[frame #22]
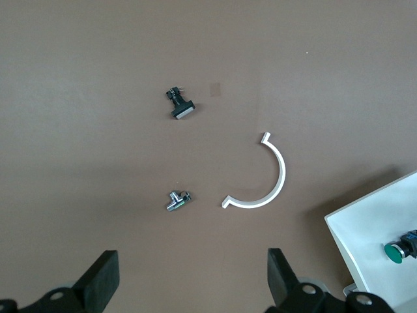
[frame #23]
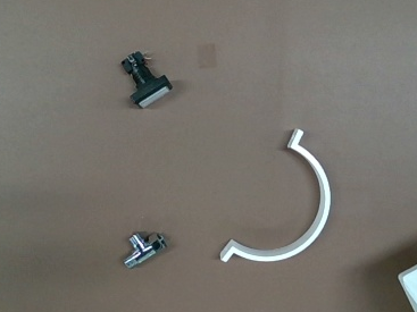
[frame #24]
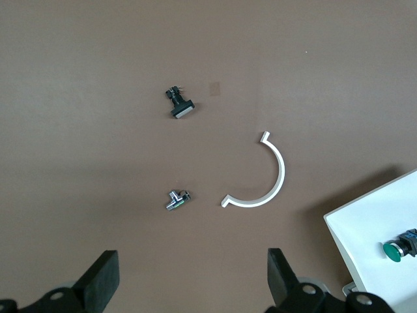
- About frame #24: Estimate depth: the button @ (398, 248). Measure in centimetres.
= 49.5
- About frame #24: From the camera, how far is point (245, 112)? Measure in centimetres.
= 56.2
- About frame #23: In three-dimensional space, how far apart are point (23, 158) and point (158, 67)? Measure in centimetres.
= 21.1
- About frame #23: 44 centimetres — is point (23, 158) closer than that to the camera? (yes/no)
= no
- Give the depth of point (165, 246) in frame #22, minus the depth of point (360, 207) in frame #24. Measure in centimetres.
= 8.5
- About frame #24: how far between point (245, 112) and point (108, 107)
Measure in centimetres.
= 30.5
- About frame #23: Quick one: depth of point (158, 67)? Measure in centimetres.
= 56.3
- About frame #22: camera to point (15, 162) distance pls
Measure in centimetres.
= 57.4
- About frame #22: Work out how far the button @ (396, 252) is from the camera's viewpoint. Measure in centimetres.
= 49.5
